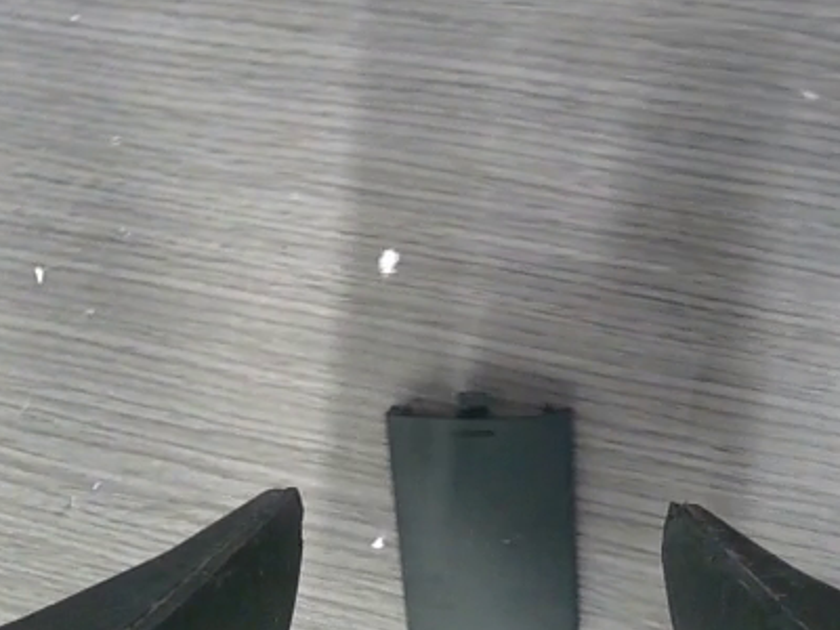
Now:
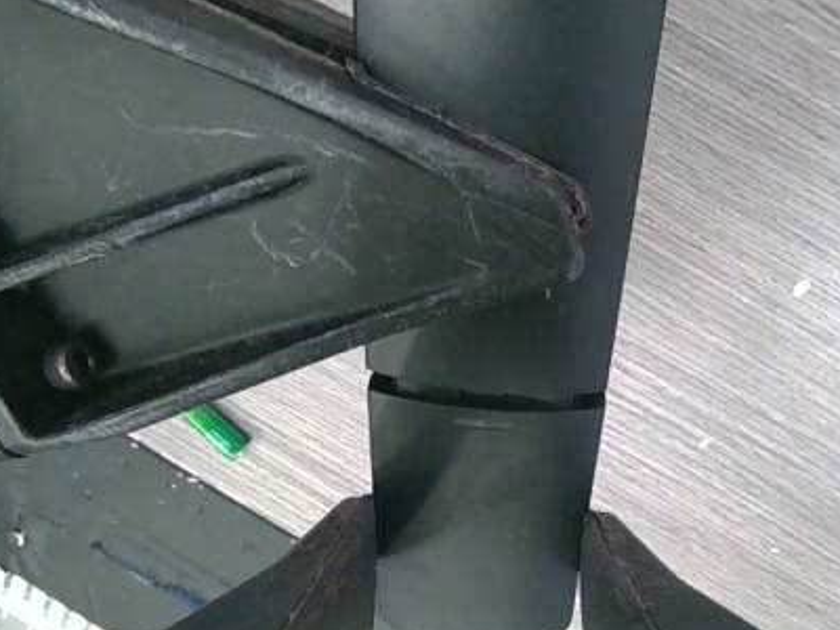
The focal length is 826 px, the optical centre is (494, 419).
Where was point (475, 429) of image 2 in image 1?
moved
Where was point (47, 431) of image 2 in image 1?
moved
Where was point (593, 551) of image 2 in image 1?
on the gripper
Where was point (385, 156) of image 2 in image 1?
moved
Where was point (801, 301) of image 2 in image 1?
[397, 282]
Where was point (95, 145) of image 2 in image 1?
out of view
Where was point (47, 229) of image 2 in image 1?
out of view
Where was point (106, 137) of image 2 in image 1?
out of view
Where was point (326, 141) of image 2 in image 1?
out of view
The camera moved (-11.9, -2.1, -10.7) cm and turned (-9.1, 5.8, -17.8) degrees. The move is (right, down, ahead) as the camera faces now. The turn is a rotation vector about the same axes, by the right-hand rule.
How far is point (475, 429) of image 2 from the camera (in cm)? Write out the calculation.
Match in image 1: it moved, so can't triangulate
Depth by eye ≈ 12.9 cm
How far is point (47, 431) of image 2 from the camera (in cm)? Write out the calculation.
Match in image 1: it moved, so can't triangulate
Depth by eye ≈ 11.1 cm
